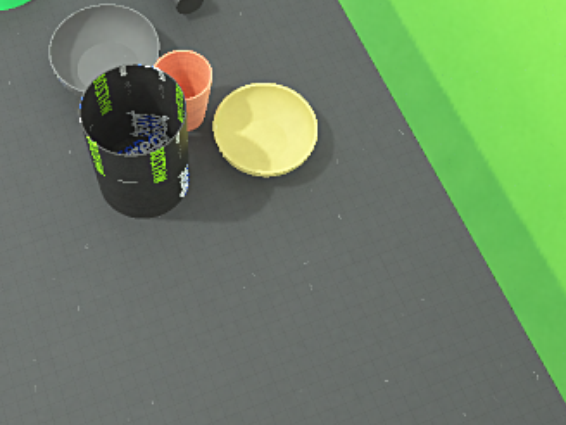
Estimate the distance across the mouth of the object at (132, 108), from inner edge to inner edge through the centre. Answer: 84 mm
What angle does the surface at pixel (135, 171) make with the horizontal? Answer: 90 degrees
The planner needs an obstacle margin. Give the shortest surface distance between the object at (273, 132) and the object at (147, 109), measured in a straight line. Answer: 29 mm
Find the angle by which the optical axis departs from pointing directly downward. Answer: 24 degrees
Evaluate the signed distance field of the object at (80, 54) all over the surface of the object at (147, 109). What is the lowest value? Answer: 33 mm
